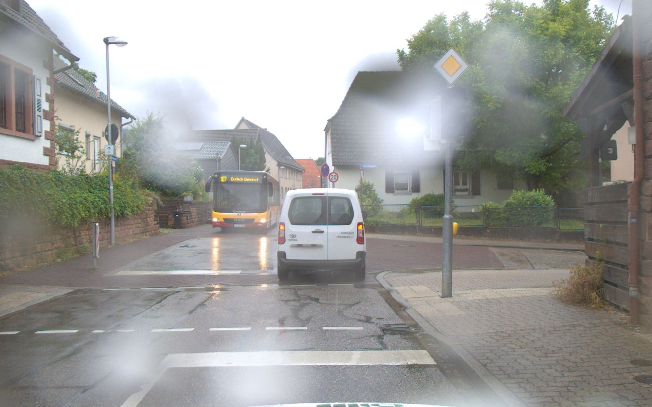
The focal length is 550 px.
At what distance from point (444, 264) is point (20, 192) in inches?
406

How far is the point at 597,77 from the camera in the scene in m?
7.38

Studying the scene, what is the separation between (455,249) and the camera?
699 inches

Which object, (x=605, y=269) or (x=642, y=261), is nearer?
(x=642, y=261)

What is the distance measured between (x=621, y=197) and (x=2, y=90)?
1601cm

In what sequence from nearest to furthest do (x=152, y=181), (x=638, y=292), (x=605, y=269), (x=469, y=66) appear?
(x=638, y=292) → (x=605, y=269) → (x=469, y=66) → (x=152, y=181)

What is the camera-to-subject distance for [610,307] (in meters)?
6.95

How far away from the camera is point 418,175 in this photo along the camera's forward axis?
107 feet

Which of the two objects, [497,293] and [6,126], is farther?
[6,126]

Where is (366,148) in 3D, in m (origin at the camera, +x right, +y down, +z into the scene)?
(2.12, -3.04, 33.38)

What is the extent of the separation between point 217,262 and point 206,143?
40459mm

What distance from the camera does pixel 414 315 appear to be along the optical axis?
765 cm

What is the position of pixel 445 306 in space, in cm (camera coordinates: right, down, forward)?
(166, 148, 796)

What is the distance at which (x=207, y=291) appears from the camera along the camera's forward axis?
9894 millimetres

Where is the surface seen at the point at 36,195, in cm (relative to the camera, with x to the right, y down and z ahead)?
(-692, -10, 1288)

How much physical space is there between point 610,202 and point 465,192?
2597cm

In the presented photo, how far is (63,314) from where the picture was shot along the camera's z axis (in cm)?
1385

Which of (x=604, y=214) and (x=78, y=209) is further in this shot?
(x=78, y=209)

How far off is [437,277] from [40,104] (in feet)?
44.6

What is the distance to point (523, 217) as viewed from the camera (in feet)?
71.4

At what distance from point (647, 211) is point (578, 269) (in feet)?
7.28

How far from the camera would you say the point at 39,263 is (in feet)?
42.0

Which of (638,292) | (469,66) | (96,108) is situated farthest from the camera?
(96,108)
